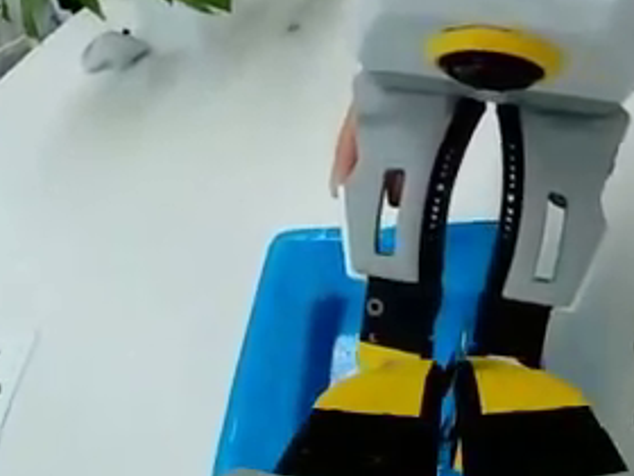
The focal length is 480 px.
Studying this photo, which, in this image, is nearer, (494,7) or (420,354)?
(494,7)

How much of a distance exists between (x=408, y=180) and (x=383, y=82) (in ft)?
0.099

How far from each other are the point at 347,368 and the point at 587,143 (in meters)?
0.164

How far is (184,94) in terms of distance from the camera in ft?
1.600

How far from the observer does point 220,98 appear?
0.458 m

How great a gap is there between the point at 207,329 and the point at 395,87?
7.79 inches

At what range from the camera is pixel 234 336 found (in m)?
0.271

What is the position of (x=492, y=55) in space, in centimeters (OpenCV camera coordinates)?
(3.2, -3.3, 7.9)

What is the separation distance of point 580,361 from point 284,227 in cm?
19.8

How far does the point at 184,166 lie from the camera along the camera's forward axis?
39.6cm

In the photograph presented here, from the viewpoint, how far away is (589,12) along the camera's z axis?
0.065m

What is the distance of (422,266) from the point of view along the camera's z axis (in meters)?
0.142

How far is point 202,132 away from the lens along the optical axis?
42.5 cm

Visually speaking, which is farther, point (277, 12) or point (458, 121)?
point (277, 12)

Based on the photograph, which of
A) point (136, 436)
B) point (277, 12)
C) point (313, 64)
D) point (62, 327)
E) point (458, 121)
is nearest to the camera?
point (458, 121)

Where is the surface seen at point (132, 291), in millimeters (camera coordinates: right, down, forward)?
(-130, 41, 316)

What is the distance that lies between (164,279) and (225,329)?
0.068 m

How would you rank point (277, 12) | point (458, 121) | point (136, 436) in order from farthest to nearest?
point (277, 12) > point (136, 436) > point (458, 121)

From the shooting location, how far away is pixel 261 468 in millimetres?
189

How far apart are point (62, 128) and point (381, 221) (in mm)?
530

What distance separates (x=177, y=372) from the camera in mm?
265

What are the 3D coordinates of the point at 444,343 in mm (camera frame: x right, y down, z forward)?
(61, 54, 227)

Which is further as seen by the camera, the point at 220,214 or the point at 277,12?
the point at 277,12
